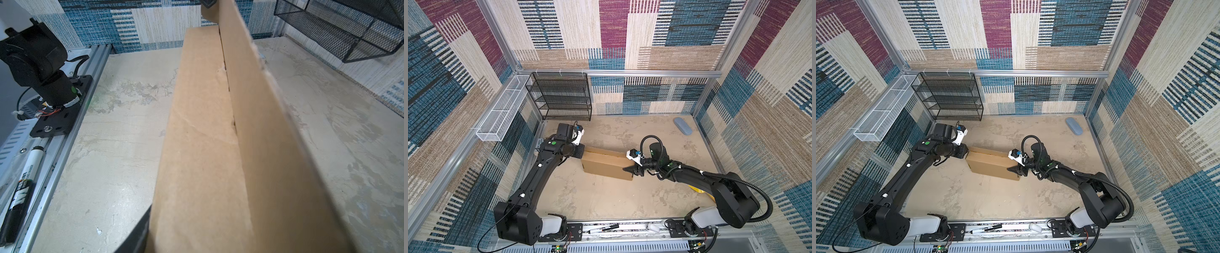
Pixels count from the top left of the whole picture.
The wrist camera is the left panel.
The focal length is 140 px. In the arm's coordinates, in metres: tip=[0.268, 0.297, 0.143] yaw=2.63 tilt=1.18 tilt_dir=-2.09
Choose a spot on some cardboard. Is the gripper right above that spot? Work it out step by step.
Cardboard: pixel (201, 153)
Spot straight below the gripper: (198, 206)
Error right in the image ≈ 0.001 m
Error up in the image ≈ 0.020 m
Image right, in the arm's axes = (cos(yaw), sin(yaw)) = (cos(2.63), sin(2.63)) = (-0.872, 0.490)
Image up, in the arm's axes = (-sin(yaw), cos(yaw)) = (-0.490, -0.872)
Move = error right × image right + error up × image up = 0.001 × (-0.872, 0.490) + 0.020 × (-0.490, -0.872) = (-0.011, -0.017) m
New position = tip + move = (0.268, 0.297) + (-0.011, -0.017) = (0.257, 0.280) m
Distance to move = √((-0.011)² + (-0.017)²) = 0.02025 m
Lined up (within 0.02 m)? 0.02025 ≥ 0.02, so no
